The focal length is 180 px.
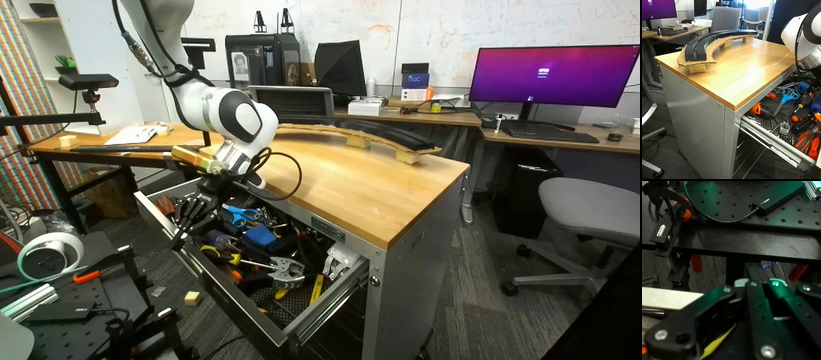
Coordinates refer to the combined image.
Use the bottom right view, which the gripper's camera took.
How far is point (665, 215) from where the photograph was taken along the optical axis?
293 mm

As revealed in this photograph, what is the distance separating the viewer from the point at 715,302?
0.338ft

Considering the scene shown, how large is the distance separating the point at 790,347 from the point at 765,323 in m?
0.014

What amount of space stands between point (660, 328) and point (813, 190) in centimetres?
38.6

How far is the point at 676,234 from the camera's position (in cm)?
30.3

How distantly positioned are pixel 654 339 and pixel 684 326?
0.52 inches

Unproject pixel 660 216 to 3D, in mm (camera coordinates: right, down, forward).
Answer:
(-132, -100, 336)

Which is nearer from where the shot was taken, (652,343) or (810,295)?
(652,343)

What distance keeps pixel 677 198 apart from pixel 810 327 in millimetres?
266

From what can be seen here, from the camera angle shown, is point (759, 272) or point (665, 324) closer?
point (665, 324)

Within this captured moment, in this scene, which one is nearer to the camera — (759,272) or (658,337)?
(658,337)

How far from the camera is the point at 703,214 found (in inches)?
12.17

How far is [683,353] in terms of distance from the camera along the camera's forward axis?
7.3cm

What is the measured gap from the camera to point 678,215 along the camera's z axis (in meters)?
0.311

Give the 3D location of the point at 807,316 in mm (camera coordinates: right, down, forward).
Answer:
(35, 21, 85)

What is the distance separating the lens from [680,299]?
0.641 ft

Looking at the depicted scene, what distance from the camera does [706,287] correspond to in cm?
114.1
